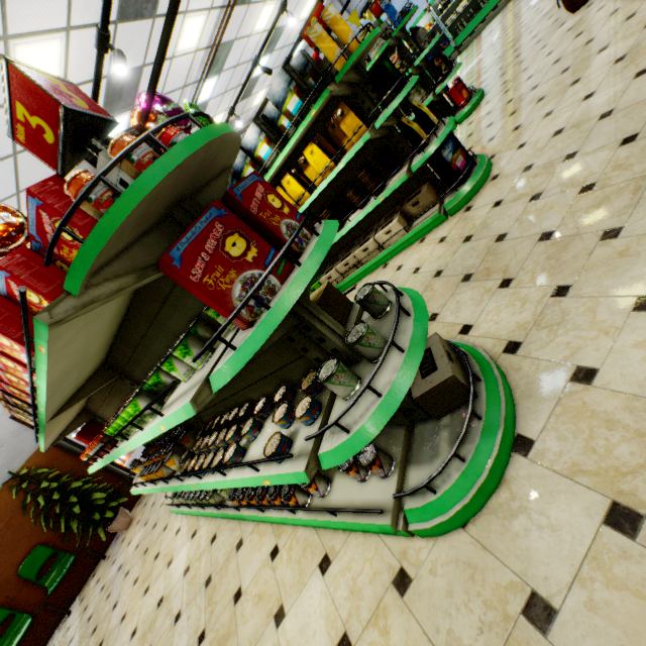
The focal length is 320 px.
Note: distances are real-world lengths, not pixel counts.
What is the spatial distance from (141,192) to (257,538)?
282cm

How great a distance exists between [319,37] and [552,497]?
4084 millimetres

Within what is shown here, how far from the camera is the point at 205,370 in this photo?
1.47m

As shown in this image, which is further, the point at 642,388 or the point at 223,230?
the point at 642,388

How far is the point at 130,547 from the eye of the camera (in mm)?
5328

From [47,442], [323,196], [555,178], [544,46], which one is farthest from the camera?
[544,46]

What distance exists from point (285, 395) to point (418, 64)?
6521 millimetres

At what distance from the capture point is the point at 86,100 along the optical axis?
4.36 feet

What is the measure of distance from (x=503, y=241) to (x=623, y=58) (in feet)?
7.56

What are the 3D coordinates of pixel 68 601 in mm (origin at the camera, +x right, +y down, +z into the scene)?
(-4626, 5048, 5863)

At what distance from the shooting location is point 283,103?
354 centimetres

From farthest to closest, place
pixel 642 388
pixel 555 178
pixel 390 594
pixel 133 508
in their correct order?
pixel 133 508 > pixel 555 178 > pixel 390 594 > pixel 642 388

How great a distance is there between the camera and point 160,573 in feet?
12.4

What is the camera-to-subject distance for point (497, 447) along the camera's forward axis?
1.53 m

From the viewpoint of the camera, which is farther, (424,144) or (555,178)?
(424,144)

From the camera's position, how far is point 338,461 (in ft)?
4.55

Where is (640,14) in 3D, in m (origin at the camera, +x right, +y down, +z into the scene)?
(3.29, -3.19, 3.35)

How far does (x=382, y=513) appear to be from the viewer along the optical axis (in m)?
1.63

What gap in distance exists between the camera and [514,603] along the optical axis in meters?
1.21

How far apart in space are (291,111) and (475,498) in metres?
3.92

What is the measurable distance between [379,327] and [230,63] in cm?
1065

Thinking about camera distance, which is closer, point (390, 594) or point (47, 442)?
point (390, 594)

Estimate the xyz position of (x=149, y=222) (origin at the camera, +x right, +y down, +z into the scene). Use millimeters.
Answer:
(-664, -385, 1238)
